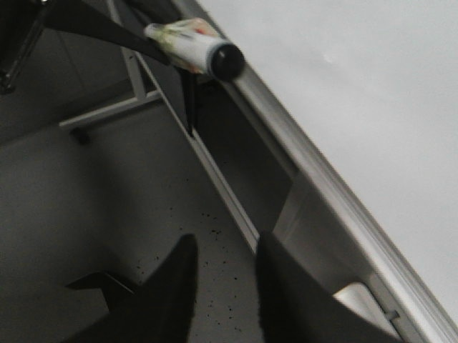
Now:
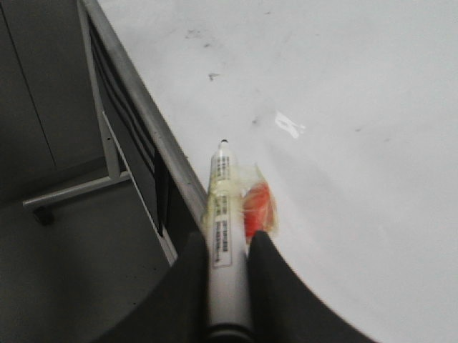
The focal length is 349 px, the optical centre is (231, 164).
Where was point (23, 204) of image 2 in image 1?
[60, 124]
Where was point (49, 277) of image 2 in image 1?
[91, 190]
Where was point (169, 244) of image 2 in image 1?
[200, 142]
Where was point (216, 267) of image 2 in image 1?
moved
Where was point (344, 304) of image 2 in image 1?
[364, 111]
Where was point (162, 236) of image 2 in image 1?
[193, 137]
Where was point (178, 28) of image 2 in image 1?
out of view
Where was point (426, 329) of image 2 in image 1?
[439, 115]
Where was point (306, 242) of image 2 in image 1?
[330, 65]
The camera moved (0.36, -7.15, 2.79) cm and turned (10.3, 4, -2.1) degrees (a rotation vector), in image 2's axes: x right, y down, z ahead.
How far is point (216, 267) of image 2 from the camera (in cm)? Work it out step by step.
Match in image 1: it moved, so can't triangulate
Depth ≈ 9.7 cm
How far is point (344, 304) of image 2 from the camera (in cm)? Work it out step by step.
Match in image 1: (364, 111)
Lens distortion: small
Without the rotation = (364, 111) rotated by (-10.3, -4, 2.1) degrees = (336, 179)
Disparity in y = 179 − 304 = -125 px
Pixels from centre = 179 − 164 = 15 px
Depth = (focal length × move down − pixels from centre × move ahead) / disparity = (349 × (-7.15) − 15 × 2.79) / (-125) = (-2495.35 − 41.85) / (-125) = -2537.2 / (-125) = 20.3 cm
